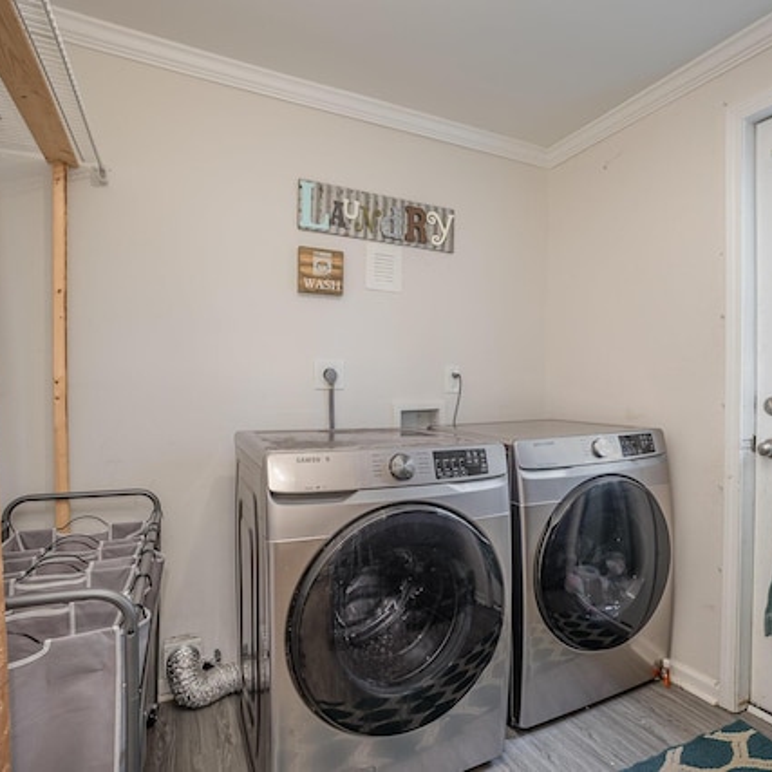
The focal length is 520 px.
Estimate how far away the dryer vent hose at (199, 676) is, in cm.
177.5
